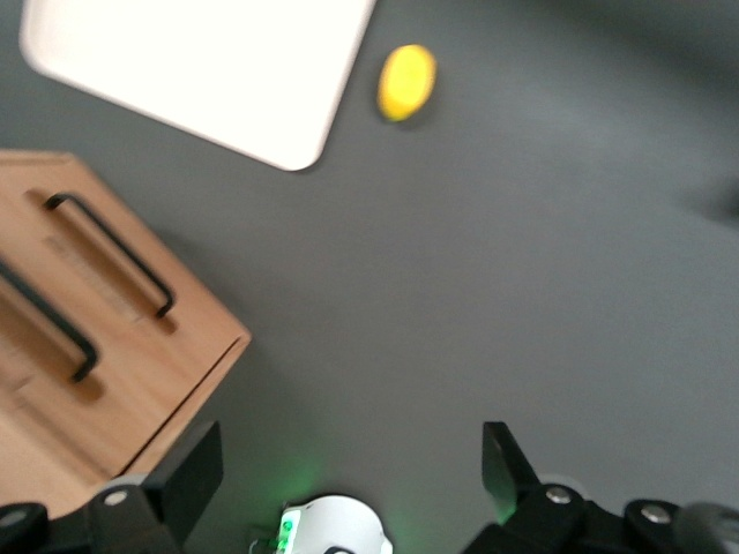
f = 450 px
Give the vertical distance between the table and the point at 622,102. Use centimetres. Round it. Its height is 0 centimetres.
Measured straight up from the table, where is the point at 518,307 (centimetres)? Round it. Its height is 0 centimetres.
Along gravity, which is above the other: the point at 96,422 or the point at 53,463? The point at 53,463 is higher.
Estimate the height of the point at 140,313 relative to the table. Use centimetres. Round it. It's 15 centimetres up.
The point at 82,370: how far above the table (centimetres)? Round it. It's 27 centimetres up.
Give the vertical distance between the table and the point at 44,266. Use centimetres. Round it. Its height is 20 centimetres.
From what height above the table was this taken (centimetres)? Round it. It's 59 centimetres up.
